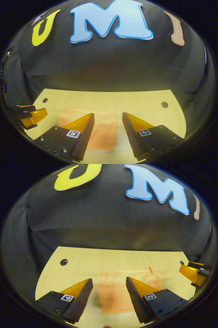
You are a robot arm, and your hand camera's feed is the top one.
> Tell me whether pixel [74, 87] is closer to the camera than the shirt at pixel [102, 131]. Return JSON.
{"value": false}
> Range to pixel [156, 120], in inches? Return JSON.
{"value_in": 10.8}
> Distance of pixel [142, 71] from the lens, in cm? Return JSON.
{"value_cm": 36.6}
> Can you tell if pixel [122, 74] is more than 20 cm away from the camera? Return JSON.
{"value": true}
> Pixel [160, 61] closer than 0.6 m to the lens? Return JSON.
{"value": true}
